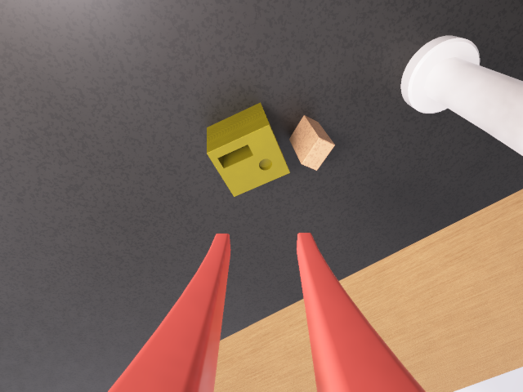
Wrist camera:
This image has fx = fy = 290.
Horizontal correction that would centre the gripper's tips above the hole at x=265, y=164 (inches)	2.9 inches
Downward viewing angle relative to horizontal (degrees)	52 degrees
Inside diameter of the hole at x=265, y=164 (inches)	0.6 inches
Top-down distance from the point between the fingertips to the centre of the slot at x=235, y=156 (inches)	2.1 inches
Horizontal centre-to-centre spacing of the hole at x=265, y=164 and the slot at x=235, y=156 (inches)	1.4 inches
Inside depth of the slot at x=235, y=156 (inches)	1.1 inches
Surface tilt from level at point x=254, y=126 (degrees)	89 degrees
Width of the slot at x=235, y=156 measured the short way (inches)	0.6 inches
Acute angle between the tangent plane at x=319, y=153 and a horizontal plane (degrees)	0 degrees
